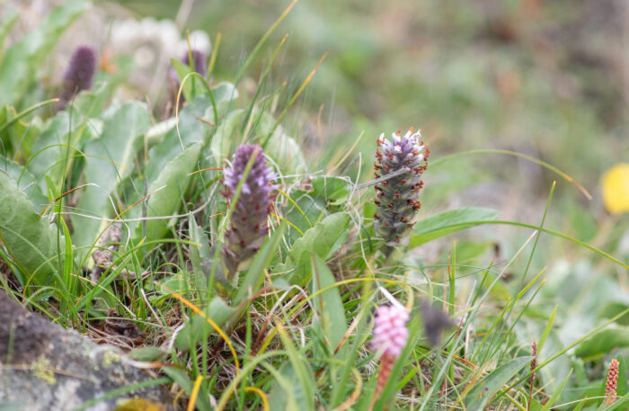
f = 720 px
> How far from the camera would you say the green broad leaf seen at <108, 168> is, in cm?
33.6 cm from the camera.
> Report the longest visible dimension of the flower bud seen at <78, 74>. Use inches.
1.4 in, roughly.
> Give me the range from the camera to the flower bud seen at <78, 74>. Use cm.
I'd say 38.8 cm.
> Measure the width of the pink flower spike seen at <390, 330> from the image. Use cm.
Maybe 1.1 cm.
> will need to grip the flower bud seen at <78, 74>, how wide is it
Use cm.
Somewhere near 1.5 cm.
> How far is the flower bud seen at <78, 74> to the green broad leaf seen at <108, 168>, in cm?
8.1 cm or so.
